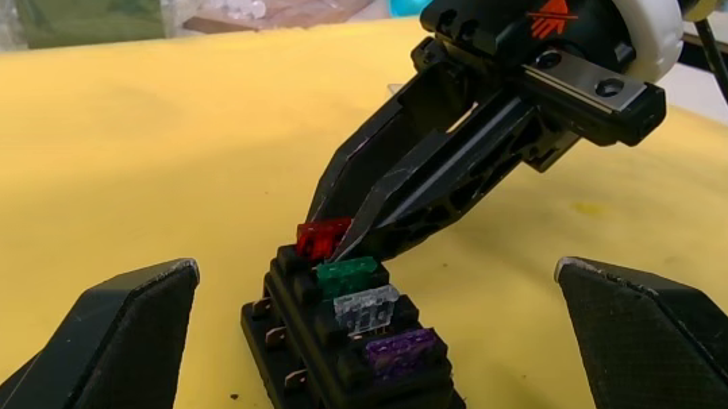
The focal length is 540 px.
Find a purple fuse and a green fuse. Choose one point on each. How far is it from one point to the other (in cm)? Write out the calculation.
Purple fuse: pixel (393, 357), depth ≈ 13.6 cm
Green fuse: pixel (339, 278), depth ≈ 15.4 cm
Gap in the image plane ≈ 2.3 cm
Depth gap = 15.4 − 13.6 = 1.8 cm
Total distance = √(gap in the image plane² + depth gap²) = √(2.3² + 1.8²) = 2.9 cm
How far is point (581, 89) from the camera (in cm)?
13.9
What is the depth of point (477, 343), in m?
0.188
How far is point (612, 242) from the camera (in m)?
0.257
